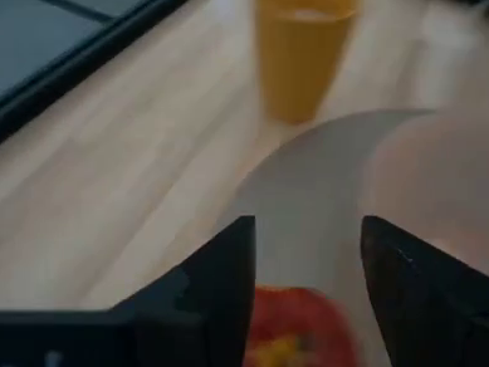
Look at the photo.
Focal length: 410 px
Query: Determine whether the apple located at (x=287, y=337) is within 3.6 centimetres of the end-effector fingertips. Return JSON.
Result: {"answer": false}
